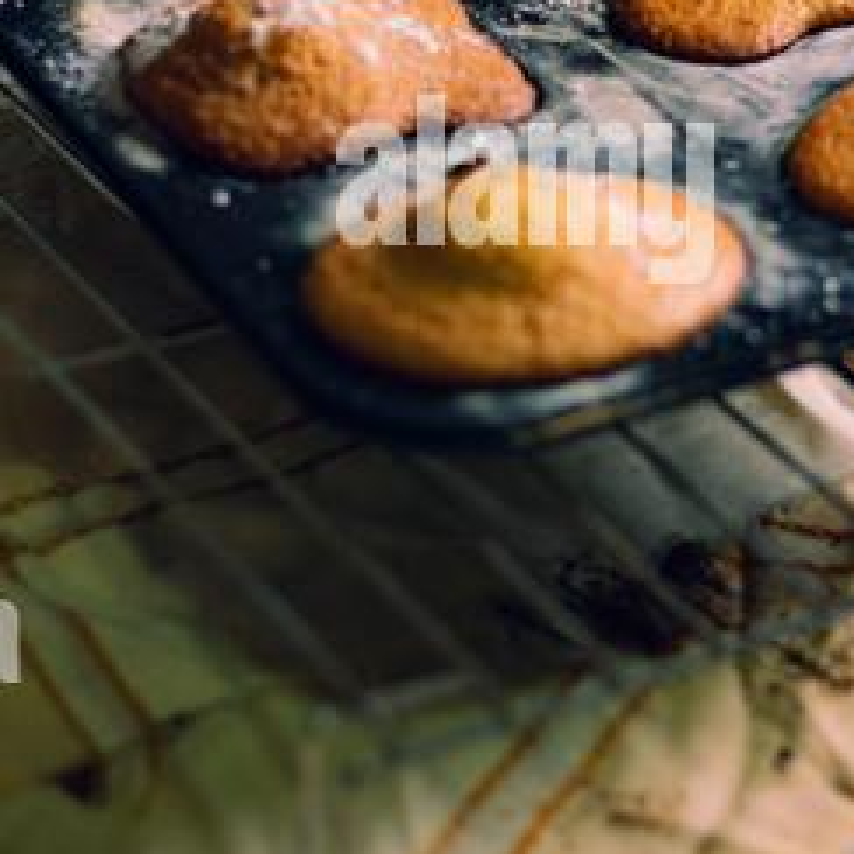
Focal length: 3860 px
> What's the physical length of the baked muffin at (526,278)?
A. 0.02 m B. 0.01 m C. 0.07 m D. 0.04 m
C
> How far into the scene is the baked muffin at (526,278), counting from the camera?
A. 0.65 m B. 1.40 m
A
